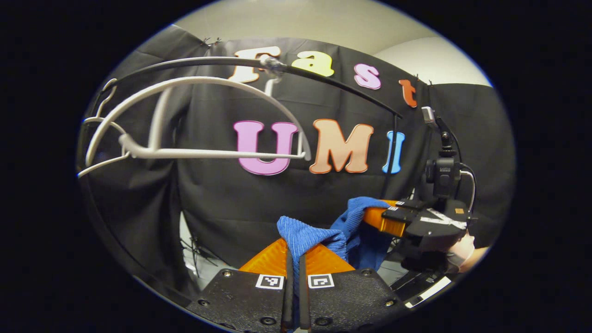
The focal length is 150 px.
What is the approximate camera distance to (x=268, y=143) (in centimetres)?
67.8

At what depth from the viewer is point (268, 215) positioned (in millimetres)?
726

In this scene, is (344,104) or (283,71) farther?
(344,104)

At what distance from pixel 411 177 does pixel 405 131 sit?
35.1 cm

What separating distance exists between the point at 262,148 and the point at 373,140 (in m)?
0.577

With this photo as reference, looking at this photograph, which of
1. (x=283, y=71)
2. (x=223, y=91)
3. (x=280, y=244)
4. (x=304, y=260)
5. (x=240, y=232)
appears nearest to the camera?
(x=304, y=260)

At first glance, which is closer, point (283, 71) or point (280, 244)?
point (280, 244)

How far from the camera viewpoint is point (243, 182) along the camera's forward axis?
0.688 meters

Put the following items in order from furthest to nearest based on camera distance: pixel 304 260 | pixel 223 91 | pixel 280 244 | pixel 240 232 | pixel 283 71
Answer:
pixel 240 232 → pixel 223 91 → pixel 283 71 → pixel 280 244 → pixel 304 260

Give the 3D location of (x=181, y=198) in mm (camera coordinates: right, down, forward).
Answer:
(-694, 200, 675)

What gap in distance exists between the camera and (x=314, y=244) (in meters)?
0.112

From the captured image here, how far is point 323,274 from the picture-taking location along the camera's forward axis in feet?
0.213

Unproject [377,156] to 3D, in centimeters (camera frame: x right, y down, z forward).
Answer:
(43.9, -8.0, 72.2)

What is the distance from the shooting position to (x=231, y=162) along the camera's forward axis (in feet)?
2.202

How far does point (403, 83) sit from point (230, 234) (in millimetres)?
1628

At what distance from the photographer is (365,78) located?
61.5 centimetres

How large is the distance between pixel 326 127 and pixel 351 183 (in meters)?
0.353

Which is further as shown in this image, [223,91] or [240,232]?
[240,232]

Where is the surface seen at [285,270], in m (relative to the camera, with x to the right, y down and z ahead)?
(-0.008, 0.076, 0.077)

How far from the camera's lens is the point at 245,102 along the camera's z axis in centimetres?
63.4

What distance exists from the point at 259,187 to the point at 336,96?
2.089 feet

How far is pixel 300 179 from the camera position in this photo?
0.711 metres

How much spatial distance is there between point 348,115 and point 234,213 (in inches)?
32.52
